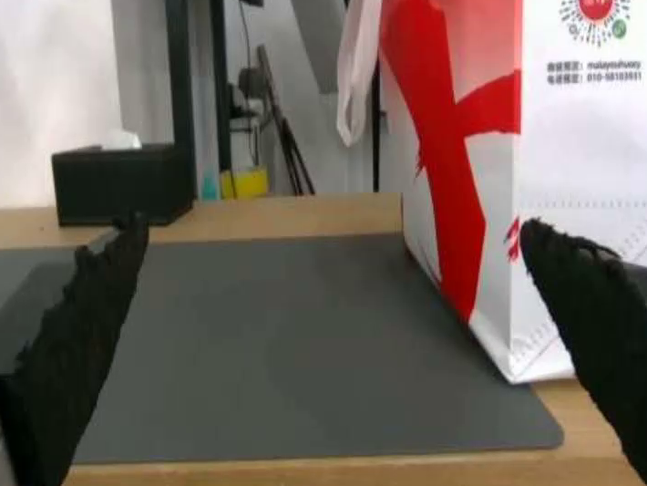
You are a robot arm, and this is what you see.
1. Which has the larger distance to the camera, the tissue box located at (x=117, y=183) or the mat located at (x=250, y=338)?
the tissue box
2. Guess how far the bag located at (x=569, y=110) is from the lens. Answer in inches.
Approximately 11.3 inches.
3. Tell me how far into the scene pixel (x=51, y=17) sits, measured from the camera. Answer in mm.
813 millimetres or so.
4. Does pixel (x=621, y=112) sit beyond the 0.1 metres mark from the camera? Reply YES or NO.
YES.
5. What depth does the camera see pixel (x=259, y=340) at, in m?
About 0.379 metres.
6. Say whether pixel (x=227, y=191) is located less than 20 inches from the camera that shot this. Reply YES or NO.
NO.
